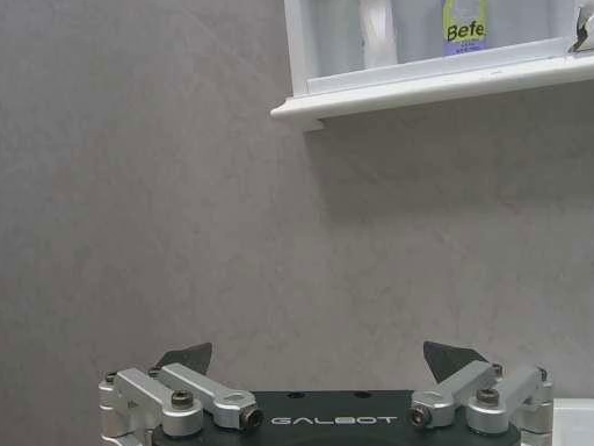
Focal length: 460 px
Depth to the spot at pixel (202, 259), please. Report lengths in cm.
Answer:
67.1 cm
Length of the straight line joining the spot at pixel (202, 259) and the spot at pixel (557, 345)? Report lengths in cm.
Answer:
48.3 cm
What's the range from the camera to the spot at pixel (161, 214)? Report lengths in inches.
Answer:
26.9 in
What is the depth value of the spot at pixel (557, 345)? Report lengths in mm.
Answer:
547 mm
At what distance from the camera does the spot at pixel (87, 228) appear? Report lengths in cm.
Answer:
72.1 cm
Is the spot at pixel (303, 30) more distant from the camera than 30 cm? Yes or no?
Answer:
Yes
